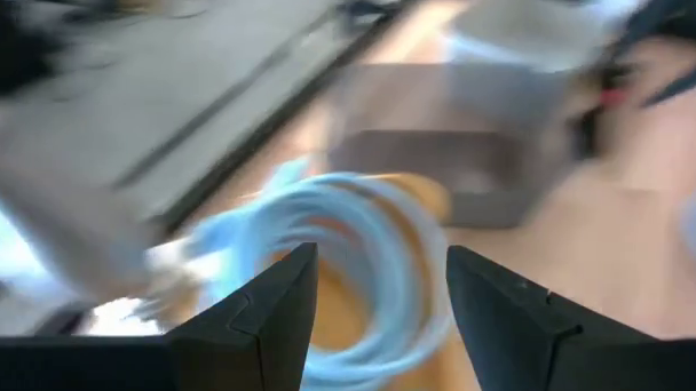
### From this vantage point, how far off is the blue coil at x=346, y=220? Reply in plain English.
269 millimetres from the camera.

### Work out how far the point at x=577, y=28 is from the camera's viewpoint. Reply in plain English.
Maybe 464 millimetres.

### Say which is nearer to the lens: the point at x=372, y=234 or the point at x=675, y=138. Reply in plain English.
The point at x=372, y=234, I think.

